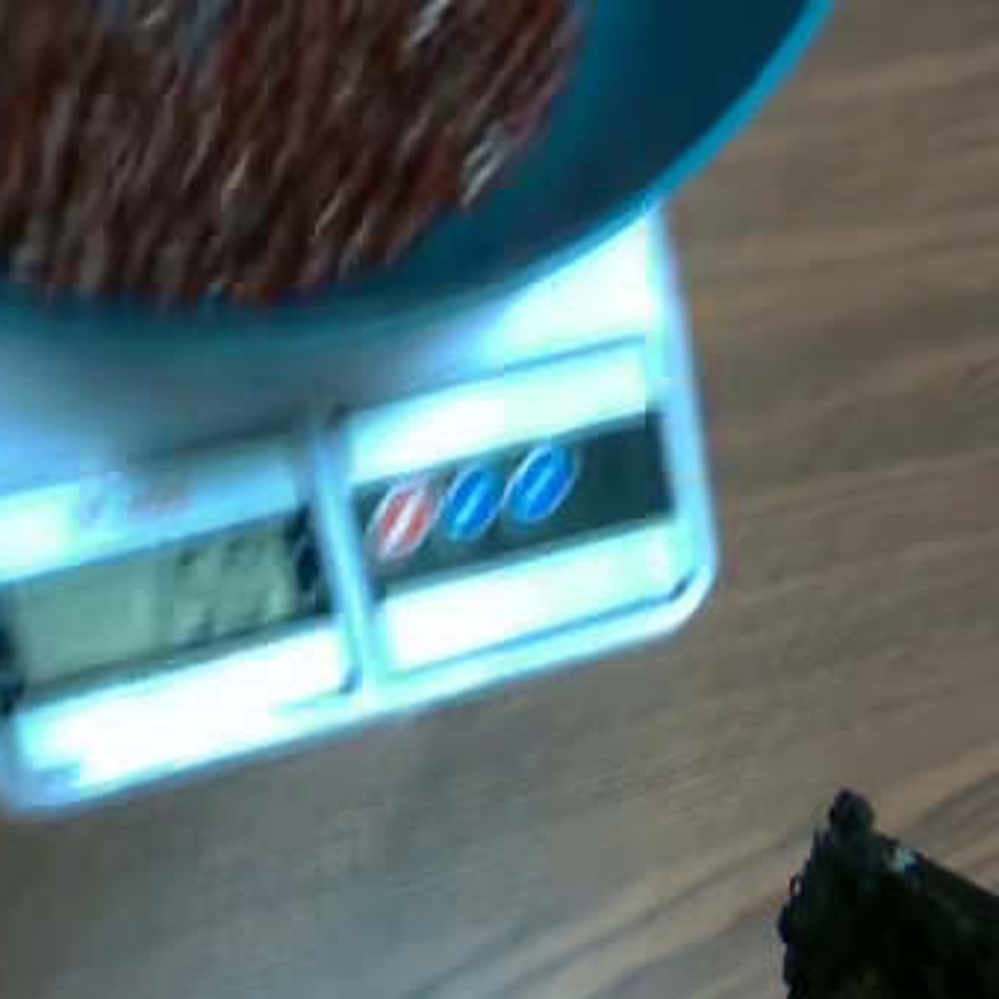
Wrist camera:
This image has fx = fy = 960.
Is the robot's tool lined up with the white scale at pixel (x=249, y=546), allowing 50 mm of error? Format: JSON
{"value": true}
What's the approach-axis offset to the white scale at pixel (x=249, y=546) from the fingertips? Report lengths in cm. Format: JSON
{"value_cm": 9.1}
